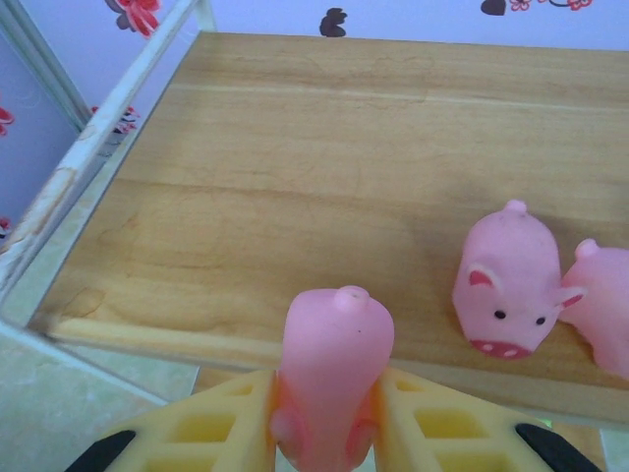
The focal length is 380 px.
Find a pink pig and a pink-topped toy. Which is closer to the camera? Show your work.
Pink pig: at (509, 297), depth ≈ 11.0 cm
Pink-topped toy: at (339, 329), depth ≈ 8.0 cm
Depths: 8.0 < 11.0
Closer to the camera: pink-topped toy
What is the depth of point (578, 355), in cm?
12.3
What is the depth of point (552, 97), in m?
0.192
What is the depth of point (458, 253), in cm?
14.6
